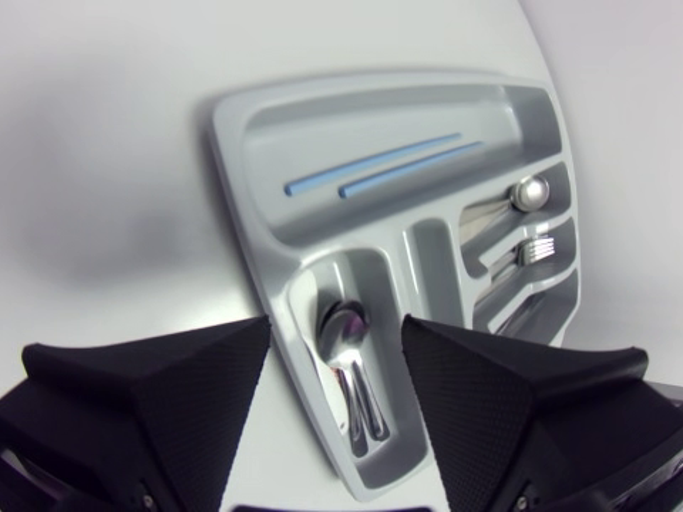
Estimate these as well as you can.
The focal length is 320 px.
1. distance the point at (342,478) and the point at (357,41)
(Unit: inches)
12.5
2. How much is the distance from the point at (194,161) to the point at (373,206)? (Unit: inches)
4.4
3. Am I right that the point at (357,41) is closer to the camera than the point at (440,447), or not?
No
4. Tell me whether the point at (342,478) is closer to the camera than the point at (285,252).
No
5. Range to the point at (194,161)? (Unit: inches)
6.1
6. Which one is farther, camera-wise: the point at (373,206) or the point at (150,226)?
point at (373,206)
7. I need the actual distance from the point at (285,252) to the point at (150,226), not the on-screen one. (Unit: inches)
2.9
